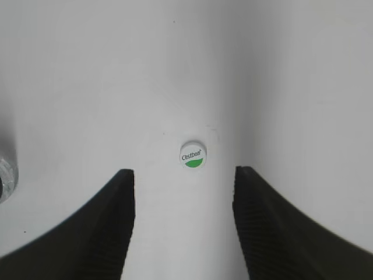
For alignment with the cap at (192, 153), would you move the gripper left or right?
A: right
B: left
A
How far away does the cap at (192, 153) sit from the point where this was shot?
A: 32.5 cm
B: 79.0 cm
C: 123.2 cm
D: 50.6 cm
A
